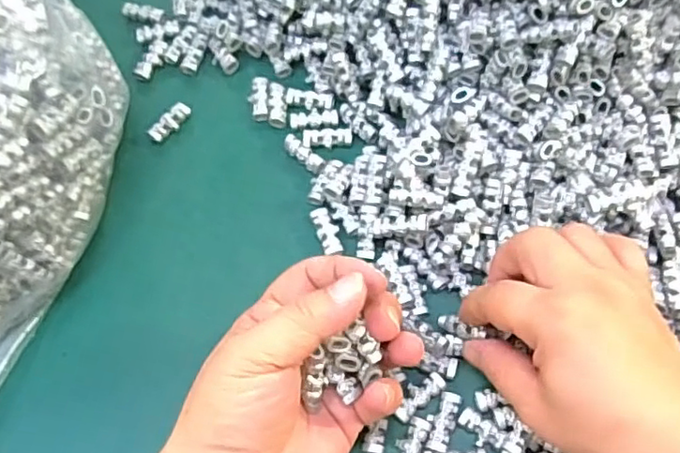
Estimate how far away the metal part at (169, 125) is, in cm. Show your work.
Opposite edges: (187, 105), (152, 141)
Physical size ≈ 3.2 cm
Apparent size = sqrt((187 - 152)^2 + (141 - 105)^2) = 50 px
Focal length ≈ 610 px
Depth = focal length * physical size / apparent size = 610 * 3.2 / 50 = 39.0 cm
